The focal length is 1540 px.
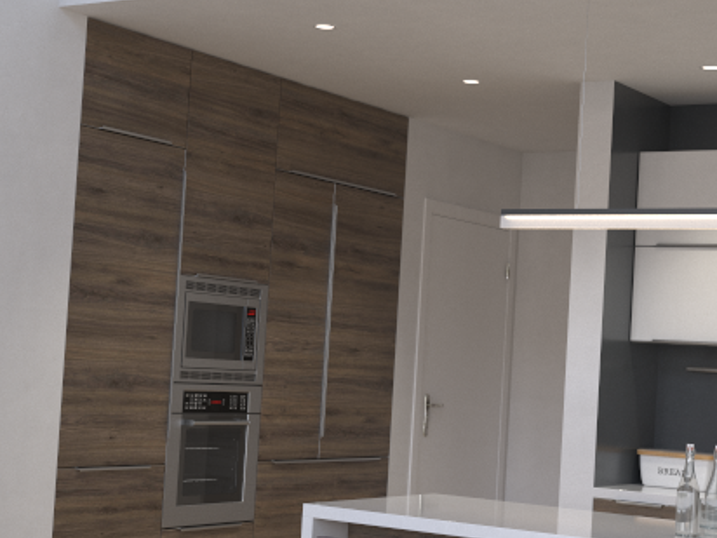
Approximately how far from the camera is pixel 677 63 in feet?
19.3

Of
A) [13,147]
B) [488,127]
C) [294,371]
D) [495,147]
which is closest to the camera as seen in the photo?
[13,147]

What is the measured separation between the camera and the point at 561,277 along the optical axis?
833 centimetres

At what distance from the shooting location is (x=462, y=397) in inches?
315

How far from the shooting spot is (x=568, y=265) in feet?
27.3

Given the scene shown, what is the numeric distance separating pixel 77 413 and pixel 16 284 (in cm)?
57

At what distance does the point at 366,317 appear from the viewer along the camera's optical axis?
724cm

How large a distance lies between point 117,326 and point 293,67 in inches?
53.8

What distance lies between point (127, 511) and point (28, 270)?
106 centimetres

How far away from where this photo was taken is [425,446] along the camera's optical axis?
7704 mm

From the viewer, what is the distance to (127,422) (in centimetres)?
588

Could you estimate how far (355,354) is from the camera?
7173 mm

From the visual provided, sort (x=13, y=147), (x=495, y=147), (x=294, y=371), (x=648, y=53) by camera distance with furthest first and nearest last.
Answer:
1. (x=495, y=147)
2. (x=294, y=371)
3. (x=648, y=53)
4. (x=13, y=147)

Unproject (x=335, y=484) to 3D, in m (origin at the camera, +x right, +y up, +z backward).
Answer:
(-0.11, -0.99, -7.05)

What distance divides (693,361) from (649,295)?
42 centimetres

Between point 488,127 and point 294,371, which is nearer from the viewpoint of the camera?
point 294,371

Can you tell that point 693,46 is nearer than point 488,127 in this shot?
Yes

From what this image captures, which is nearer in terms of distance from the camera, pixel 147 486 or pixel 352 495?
pixel 147 486

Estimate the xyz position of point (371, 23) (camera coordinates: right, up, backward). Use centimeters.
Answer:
(5, 87, -550)

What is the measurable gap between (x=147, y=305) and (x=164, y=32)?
3.43ft

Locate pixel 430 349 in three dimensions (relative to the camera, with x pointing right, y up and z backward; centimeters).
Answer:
(36, -40, -773)

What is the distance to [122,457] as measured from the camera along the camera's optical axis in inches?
230

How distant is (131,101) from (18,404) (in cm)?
125
